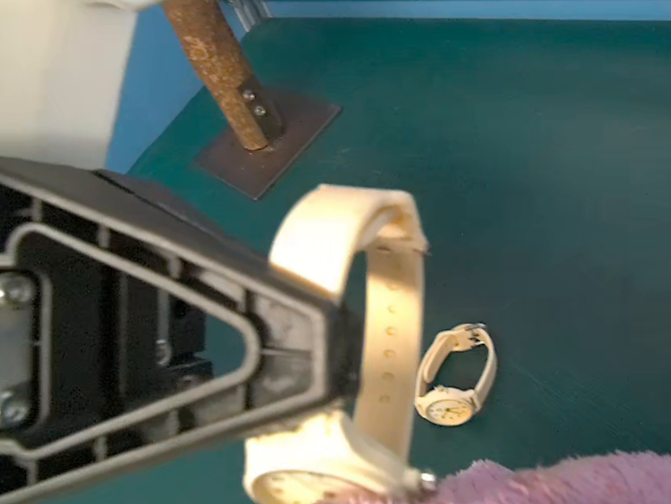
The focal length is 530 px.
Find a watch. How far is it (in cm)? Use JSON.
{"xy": [445, 404], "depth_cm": 34.8}
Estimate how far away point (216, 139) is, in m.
0.700
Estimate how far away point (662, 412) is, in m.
0.319
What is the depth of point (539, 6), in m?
0.583
